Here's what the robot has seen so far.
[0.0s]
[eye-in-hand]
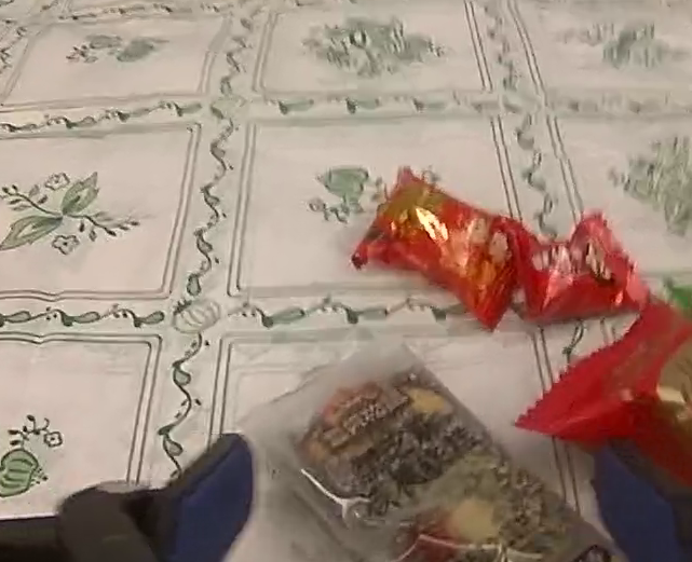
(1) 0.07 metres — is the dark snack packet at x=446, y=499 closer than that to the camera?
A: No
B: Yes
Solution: A
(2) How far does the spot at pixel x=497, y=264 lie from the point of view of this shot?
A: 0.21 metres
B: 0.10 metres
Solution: A
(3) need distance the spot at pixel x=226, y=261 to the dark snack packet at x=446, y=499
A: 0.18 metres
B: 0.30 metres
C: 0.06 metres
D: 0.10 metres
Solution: D
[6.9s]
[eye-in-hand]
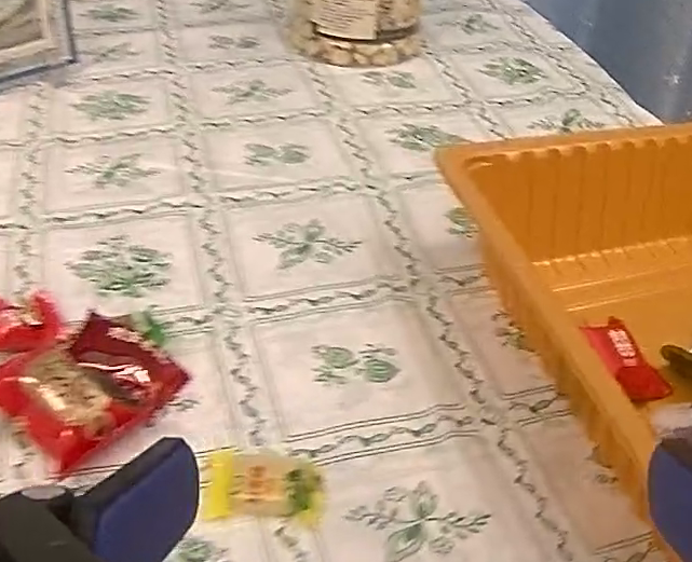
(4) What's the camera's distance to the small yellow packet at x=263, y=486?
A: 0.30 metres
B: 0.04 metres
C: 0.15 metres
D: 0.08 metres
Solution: A
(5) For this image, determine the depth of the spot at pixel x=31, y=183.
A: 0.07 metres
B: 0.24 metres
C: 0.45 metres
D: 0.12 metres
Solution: C
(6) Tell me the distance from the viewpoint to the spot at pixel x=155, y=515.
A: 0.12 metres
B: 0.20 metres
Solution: A
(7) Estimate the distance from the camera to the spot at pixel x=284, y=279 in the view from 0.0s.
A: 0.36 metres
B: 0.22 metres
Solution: B
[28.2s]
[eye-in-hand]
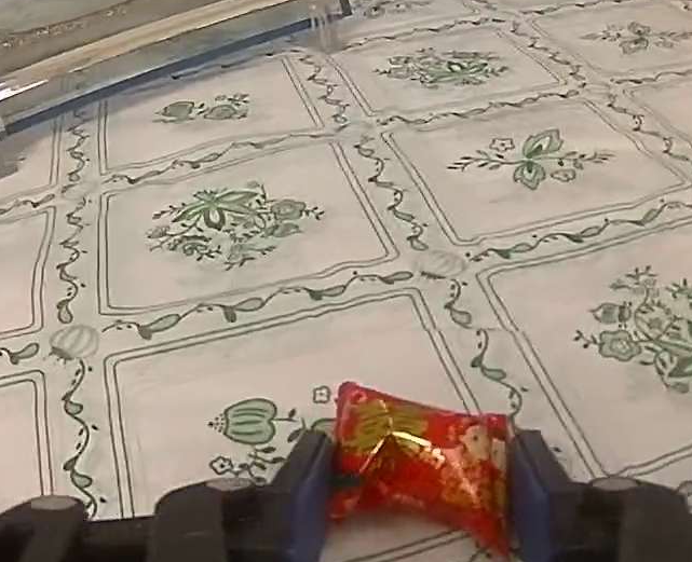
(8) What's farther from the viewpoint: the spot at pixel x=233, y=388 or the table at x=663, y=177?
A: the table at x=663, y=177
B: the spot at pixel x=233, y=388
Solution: A
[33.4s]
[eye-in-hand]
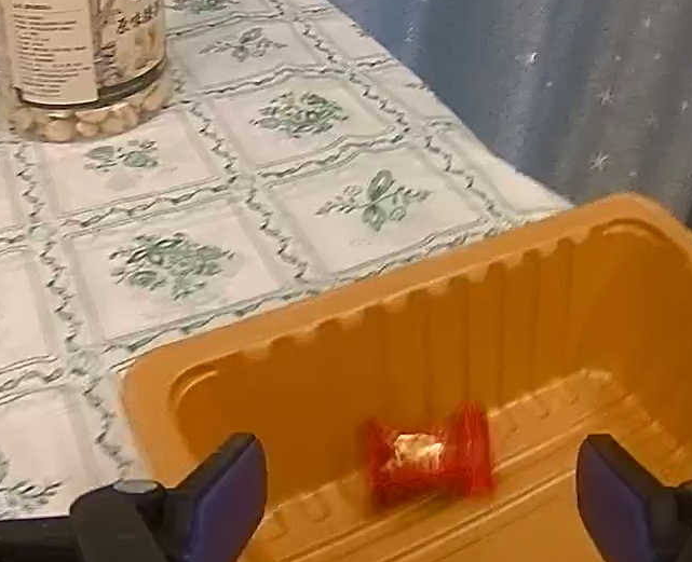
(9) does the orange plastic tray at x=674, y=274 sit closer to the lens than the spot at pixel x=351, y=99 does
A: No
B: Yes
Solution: B
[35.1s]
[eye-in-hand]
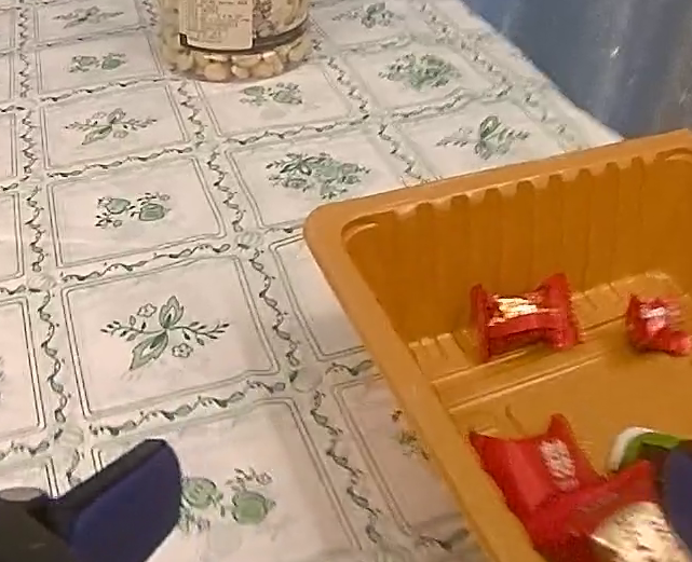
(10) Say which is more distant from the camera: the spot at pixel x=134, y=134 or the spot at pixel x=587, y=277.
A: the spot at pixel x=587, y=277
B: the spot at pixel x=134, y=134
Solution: B
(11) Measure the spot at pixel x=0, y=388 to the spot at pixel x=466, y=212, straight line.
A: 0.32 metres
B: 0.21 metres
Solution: B
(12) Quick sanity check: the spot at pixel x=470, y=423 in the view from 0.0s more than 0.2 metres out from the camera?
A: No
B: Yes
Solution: A
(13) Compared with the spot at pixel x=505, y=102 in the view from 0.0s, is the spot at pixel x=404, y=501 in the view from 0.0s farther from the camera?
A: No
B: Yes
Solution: A
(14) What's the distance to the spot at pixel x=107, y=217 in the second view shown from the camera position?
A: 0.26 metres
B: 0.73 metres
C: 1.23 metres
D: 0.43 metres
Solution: D
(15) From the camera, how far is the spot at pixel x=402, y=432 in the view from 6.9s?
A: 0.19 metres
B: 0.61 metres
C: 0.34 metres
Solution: C
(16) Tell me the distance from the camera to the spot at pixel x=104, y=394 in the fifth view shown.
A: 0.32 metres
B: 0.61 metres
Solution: A
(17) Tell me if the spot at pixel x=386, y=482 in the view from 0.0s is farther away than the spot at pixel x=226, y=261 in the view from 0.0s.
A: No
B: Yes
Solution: A
